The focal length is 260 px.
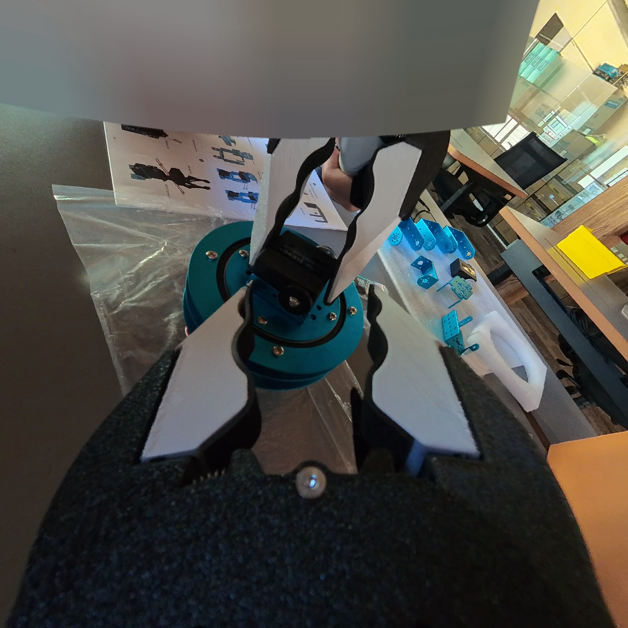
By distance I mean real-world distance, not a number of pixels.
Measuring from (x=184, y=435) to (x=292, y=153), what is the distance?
14.7cm

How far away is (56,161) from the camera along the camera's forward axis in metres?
0.232

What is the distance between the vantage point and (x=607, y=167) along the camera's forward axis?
9.586ft

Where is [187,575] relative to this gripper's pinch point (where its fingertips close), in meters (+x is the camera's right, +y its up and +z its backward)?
(-0.019, -0.055, 0.112)

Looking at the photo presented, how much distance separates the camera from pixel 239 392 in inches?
2.95

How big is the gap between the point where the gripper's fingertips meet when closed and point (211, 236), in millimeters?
74

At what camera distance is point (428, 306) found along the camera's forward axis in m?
0.382

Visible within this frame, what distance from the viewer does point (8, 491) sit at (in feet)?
0.406

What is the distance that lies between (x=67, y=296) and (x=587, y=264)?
5.130 feet

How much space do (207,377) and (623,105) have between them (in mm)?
4940

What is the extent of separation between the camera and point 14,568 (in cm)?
11.3

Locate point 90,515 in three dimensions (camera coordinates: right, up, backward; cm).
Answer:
(-4.3, -3.9, -5.0)

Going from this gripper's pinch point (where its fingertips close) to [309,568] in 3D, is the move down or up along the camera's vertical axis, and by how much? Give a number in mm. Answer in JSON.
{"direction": "down", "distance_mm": 55}

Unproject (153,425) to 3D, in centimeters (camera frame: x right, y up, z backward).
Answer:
(-4.0, -2.8, -6.6)

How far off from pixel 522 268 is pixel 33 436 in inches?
54.91

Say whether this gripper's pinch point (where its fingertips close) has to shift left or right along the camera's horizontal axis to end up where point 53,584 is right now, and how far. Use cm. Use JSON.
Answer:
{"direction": "left", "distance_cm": 4.1}

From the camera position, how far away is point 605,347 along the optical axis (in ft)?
2.980

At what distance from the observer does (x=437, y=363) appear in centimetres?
8.4

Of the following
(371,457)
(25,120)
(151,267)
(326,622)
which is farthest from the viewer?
(25,120)

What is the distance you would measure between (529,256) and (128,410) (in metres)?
1.375

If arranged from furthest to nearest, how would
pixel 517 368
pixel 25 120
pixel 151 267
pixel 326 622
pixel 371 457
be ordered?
pixel 517 368 → pixel 25 120 → pixel 151 267 → pixel 371 457 → pixel 326 622

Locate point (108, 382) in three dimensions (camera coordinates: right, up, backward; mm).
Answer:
(-128, -43, -164)

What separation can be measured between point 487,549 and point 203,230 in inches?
11.24

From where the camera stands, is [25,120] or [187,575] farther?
[25,120]

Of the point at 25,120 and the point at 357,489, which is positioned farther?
the point at 25,120

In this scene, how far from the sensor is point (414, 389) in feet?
0.248
